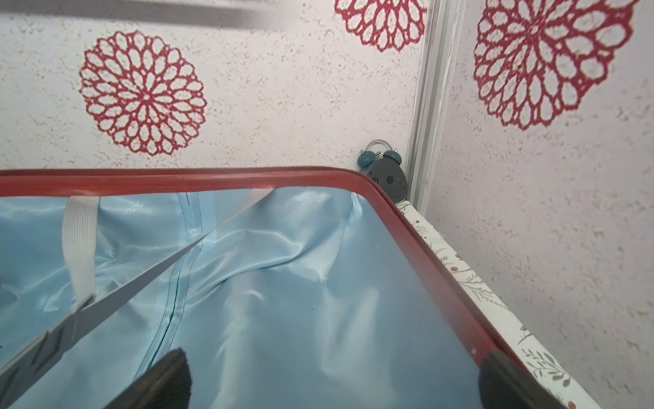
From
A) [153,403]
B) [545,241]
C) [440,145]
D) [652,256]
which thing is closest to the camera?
[153,403]

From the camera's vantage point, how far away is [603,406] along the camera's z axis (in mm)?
285

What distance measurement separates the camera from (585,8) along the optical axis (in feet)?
0.910

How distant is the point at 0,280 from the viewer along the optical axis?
0.293 meters

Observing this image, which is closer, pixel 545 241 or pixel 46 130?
pixel 545 241

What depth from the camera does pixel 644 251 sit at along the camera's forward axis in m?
0.245

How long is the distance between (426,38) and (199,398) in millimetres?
537

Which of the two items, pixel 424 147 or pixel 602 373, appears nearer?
pixel 602 373

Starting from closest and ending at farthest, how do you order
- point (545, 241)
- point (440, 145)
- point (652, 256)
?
point (652, 256), point (545, 241), point (440, 145)

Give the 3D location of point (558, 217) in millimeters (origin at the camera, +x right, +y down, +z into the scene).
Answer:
(252, 13, 319)

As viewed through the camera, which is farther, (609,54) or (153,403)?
(609,54)

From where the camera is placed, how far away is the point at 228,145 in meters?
0.507

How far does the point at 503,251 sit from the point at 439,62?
29.2 centimetres

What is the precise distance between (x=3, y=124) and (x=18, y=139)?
22 mm

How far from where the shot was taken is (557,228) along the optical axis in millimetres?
321

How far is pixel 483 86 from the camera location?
416mm

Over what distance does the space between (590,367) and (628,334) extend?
55 millimetres

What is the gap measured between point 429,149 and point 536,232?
0.240 metres

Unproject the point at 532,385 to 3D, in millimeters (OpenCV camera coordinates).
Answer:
(53, 43, 76)

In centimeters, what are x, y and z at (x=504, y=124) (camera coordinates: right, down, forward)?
(23.2, -9.7, 38.3)

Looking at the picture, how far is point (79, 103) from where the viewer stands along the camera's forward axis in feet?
1.459

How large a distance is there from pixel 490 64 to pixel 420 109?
0.132m

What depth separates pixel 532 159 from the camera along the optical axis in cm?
34.7
